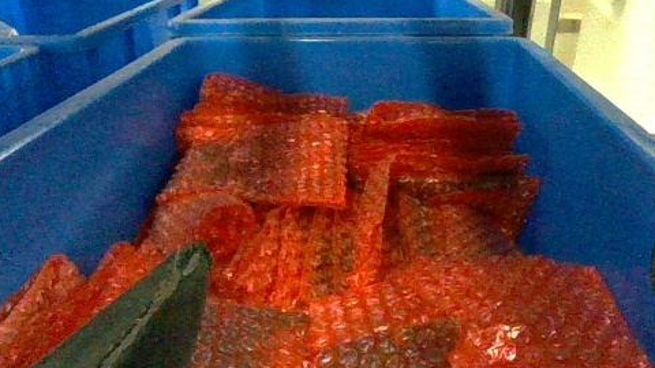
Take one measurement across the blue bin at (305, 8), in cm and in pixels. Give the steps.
Physical span ≈ 34.7 cm
Edge pixels: (191, 9), (491, 8)
Apparent span = √((491 - 191)² + (9 - 8)²) = 300 px
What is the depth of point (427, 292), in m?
0.273
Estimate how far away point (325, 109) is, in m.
0.500
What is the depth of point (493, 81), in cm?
54.5
